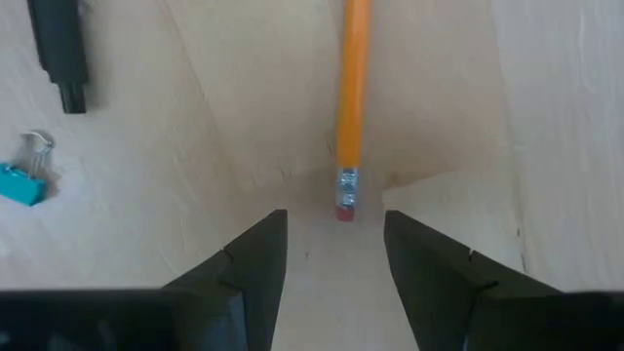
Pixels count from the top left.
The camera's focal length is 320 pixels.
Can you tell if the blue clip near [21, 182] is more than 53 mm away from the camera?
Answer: yes
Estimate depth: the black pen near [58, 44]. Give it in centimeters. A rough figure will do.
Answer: Maybe 9 cm.
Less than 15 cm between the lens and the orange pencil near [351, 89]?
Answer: yes
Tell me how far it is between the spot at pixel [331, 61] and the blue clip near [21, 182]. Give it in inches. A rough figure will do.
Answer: Just about 4 in.
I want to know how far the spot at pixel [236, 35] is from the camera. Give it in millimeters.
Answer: Somewhere near 96 mm.
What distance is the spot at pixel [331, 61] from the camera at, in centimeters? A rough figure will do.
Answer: It's about 10 cm away.
